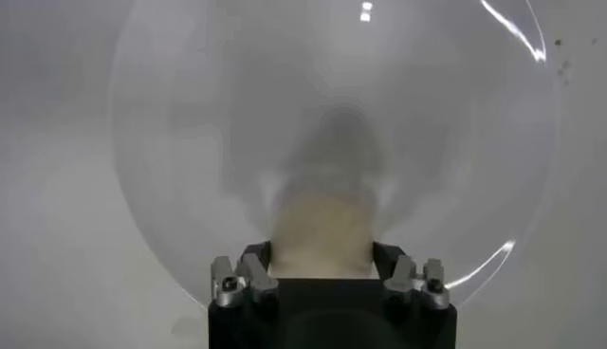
Pixel x=403, y=300 closer than 30 centimeters to the lens? (Y/N)

Y

Could you estimate how far pixel x=123, y=72 is from the camera, in cm? Reply in plain English.

The picture puts pixel x=123, y=72 at a depth of 21.3 centimeters.

How far away does the bun @ x=321, y=232 sit from the point where this was shot, in cm? Reply in plain English.

From the look of it, the bun @ x=321, y=232 is 22.9 centimeters from the camera.

how far away is pixel x=403, y=300 from pixel x=450, y=237
(Unit: cm) Reply in plain English.

Pixel x=450, y=237 and pixel x=403, y=300 are 13.0 centimeters apart.

What distance separates pixel x=450, y=237 from the camera, in cm? Reply in plain English.

The z-distance from the camera to pixel x=450, y=237 is 24.9 centimeters.

